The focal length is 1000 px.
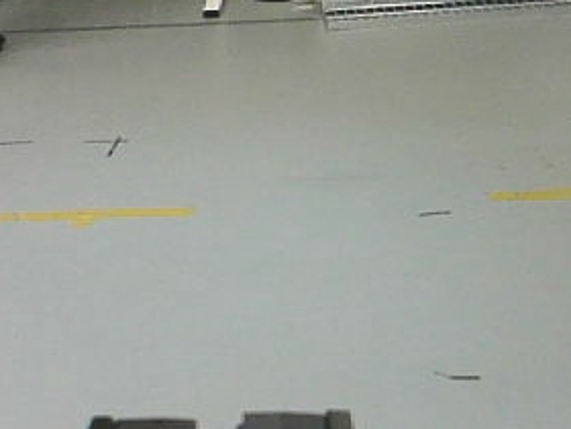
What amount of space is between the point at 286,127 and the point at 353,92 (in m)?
0.31

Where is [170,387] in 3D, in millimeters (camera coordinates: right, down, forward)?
(-193, 289, 1673)

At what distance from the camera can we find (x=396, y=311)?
6.116 ft

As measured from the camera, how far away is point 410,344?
5.789ft

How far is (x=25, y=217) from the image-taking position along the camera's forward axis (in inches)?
89.94

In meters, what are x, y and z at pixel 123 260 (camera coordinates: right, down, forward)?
(-0.338, 0.096, 2.079)

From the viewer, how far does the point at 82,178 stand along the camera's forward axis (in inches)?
97.11

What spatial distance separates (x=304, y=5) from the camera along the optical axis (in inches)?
151.05

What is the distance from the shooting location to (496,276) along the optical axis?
1.96 m

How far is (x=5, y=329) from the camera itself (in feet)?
6.08

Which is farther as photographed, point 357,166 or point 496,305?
point 357,166

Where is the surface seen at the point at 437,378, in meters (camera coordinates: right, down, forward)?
(0.249, 0.270, 1.674)

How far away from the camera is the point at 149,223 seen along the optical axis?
2.22 meters

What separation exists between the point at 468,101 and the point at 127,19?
1.52 metres

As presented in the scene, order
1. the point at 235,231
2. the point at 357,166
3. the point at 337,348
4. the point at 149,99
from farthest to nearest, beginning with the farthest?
the point at 149,99, the point at 357,166, the point at 235,231, the point at 337,348

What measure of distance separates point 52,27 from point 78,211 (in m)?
1.63

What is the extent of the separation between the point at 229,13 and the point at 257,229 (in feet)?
5.85

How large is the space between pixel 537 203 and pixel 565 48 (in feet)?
3.69

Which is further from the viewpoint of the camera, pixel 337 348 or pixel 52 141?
pixel 52 141

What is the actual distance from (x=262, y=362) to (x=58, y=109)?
1.47 meters

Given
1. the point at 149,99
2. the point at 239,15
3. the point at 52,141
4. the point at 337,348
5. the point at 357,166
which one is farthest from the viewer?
the point at 239,15

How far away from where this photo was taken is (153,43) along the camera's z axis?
3.49 metres

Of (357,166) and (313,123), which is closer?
(357,166)
